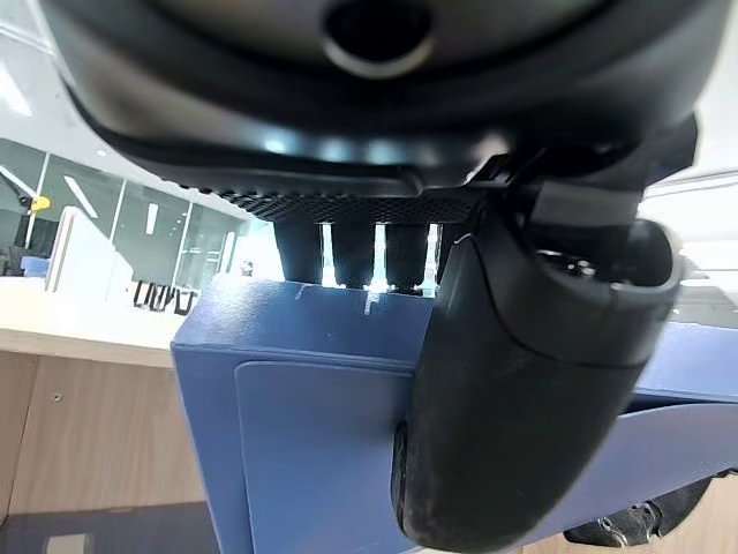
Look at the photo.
Does the point at 250,339 fall at a range of less than 6 inches from the camera?
Answer:
Yep.
What's the depth of the point at 564,442 in this frame? No need to be exact.
Answer:
3 inches.
Estimate depth: the point at 218,377. No need to be exact.
Answer:
3 inches.
